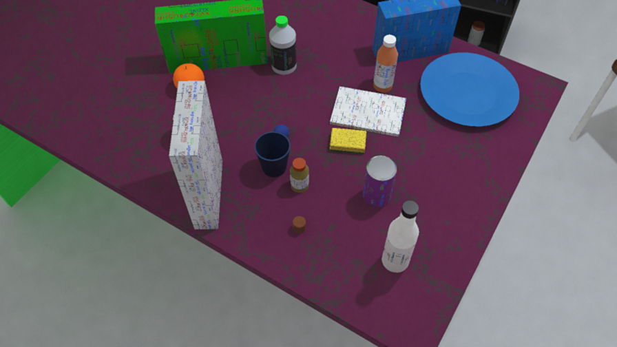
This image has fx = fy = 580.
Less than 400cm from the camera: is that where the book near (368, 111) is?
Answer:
Yep.
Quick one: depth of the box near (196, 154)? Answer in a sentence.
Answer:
The box near (196, 154) lies at roughly 109cm from the camera.
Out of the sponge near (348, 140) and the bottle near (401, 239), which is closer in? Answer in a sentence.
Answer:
Between the bottle near (401, 239) and the sponge near (348, 140), the nearer to the camera turns out to be the bottle.
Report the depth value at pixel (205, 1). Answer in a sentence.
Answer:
The depth of pixel (205, 1) is 176cm.
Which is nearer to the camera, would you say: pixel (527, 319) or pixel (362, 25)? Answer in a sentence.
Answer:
Between pixel (527, 319) and pixel (362, 25), the one closer to the camera is pixel (362, 25).
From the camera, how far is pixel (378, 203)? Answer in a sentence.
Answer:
The distance from the camera to pixel (378, 203) is 134cm.
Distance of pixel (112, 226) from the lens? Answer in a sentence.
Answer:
Pixel (112, 226) has a depth from the camera of 230cm.
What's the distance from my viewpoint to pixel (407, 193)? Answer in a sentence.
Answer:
The z-distance from the camera to pixel (407, 193) is 138cm.
